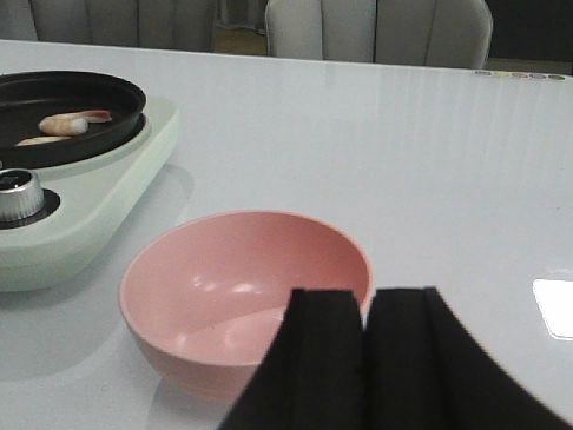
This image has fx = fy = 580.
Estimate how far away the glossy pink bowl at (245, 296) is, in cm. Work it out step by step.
Physical span ≈ 13.0 cm
Edges: (144, 353), (332, 227)
Apparent span = sqrt((332 - 144)^2 + (353 - 227)^2) = 226 px
Depth = focal length * physical span / apparent span = 580 * 13.0 / 226 = 33.4 cm
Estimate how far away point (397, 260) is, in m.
0.455
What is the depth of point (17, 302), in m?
0.377
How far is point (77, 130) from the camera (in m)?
0.476
